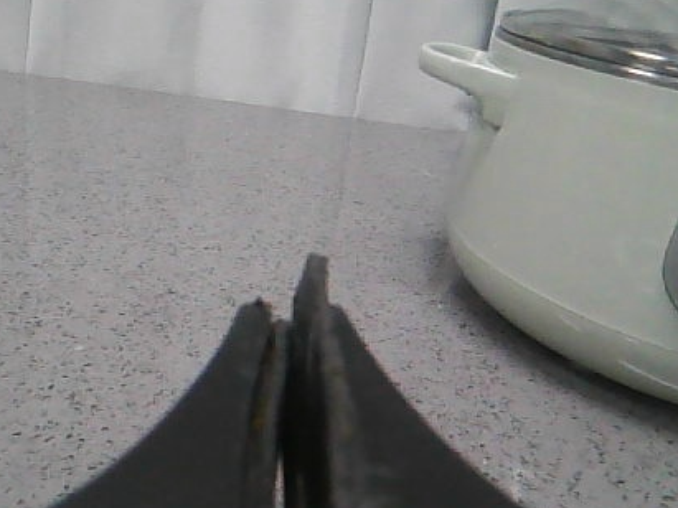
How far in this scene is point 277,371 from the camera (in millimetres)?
114

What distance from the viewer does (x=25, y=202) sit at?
452 millimetres

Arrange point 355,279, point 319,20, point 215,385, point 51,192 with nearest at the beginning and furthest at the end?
point 215,385 < point 355,279 < point 51,192 < point 319,20

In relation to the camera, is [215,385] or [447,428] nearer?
[215,385]

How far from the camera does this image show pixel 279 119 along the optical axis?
0.733m

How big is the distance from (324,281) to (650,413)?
251 mm

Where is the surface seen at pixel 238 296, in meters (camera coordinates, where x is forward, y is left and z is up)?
(0.383, 0.047, -0.020)

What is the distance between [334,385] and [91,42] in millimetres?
715

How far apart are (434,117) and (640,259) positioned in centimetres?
49.1

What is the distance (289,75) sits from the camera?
0.765m

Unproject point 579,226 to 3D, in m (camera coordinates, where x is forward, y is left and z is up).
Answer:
(0.328, -0.096, 0.011)

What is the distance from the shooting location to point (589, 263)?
32.7 centimetres

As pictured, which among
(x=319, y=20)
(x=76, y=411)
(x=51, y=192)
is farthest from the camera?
(x=319, y=20)

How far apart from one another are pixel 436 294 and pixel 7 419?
220 mm

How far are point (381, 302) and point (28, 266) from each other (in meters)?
0.170

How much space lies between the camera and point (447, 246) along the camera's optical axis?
1.603 feet

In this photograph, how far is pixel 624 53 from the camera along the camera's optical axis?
310 mm

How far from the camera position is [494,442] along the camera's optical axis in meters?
0.306

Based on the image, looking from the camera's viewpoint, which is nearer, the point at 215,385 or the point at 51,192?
the point at 215,385

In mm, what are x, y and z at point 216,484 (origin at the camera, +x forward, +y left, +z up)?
(72, 11, -20)

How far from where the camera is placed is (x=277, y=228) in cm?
47.5

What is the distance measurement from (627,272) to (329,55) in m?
0.496

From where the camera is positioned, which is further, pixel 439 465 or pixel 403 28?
pixel 403 28
